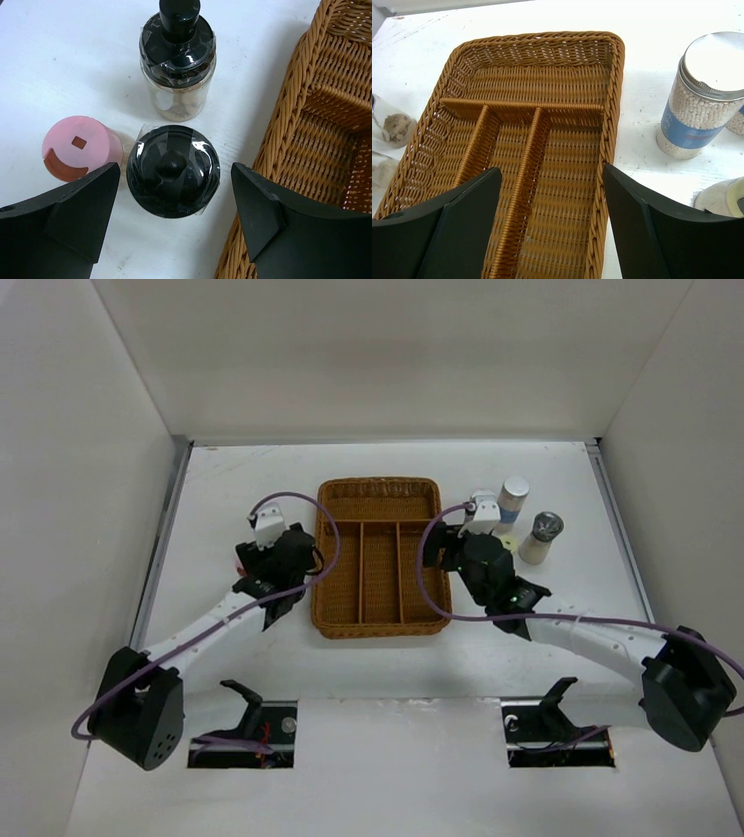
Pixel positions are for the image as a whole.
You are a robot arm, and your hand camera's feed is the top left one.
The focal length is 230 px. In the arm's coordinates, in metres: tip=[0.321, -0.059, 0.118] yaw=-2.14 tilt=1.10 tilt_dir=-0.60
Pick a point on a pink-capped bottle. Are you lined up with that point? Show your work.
Pink-capped bottle: pixel (78, 148)
Spot straight below the gripper: (174, 167)
Offset right in the image ≈ -0.064 m
Offset up in the image ≈ 0.013 m
Image right, in the arm's axes = (cos(yaw), sin(yaw)) = (cos(-2.14), sin(-2.14)) = (-0.539, -0.842)
Image up, in the arm's axes = (-sin(yaw), cos(yaw)) = (0.842, -0.539)
Move = offset right * image right + offset up * image up = -0.064 * (-0.539, -0.842) + 0.013 * (0.842, -0.539) = (0.045, 0.047) m
Goal = tip + move = (0.321, -0.059) + (0.045, 0.047) = (0.366, -0.012) m
Distance to move = sqrt(0.045^2 + 0.047^2) = 0.065 m
Lined up (within 0.02 m)? 0.065 >= 0.02, so no
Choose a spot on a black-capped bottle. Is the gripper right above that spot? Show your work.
Black-capped bottle: pixel (172, 189)
Spot straight below the gripper: (174, 167)
Offset right in the image ≈ -0.002 m
Offset up in the image ≈ -0.014 m
Image right, in the arm's axes = (cos(yaw), sin(yaw)) = (cos(-2.14), sin(-2.14)) = (-0.539, -0.842)
Image up, in the arm's axes = (-sin(yaw), cos(yaw)) = (0.842, -0.539)
Move = offset right * image right + offset up * image up = -0.002 * (-0.539, -0.842) + (-0.014) * (0.842, -0.539) = (-0.011, 0.009) m
Goal = tip + move = (0.321, -0.059) + (-0.011, 0.009) = (0.310, -0.050) m
Distance to move = sqrt((-0.011)^2 + 0.009^2) = 0.014 m
Lined up (within 0.02 m)? 0.014 < 0.02, so yes
